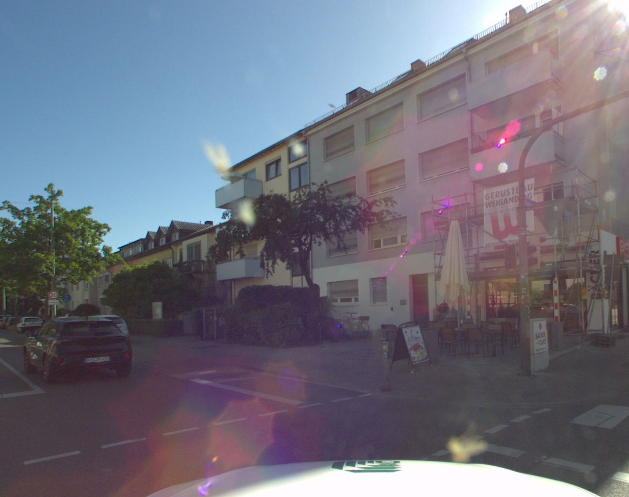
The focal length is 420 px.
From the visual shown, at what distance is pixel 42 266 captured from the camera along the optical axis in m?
28.6

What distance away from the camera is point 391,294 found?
816 inches

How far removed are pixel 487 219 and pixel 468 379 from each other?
763 cm

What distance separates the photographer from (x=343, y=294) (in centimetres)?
2377

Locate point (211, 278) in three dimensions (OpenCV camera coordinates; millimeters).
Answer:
(-8283, 2623, 35830)

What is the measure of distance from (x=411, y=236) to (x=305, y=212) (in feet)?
19.0

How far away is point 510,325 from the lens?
13.4 m

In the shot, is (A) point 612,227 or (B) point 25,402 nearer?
(B) point 25,402

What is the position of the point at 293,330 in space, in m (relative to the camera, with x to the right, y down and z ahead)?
(-0.73, 3.05, 15.69)

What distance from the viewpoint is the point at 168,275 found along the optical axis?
31525 millimetres

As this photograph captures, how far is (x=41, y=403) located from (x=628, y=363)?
1289cm

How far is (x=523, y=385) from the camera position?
764cm

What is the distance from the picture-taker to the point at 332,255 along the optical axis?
24.9m

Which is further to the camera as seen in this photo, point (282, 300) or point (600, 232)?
point (282, 300)

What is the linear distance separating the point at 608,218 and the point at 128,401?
51.9 ft

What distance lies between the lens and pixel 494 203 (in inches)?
561

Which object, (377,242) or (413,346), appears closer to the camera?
(413,346)

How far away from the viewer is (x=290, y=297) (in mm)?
19693

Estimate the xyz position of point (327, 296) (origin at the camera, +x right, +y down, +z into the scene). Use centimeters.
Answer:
(83, 261, 2276)

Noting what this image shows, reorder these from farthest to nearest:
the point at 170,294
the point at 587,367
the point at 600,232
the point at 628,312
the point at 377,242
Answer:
the point at 170,294 > the point at 377,242 > the point at 628,312 > the point at 600,232 > the point at 587,367

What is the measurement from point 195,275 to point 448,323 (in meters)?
27.4

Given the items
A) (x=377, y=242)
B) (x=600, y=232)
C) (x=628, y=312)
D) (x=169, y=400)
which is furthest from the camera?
(x=377, y=242)

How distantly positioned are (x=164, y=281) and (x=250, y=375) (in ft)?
71.9
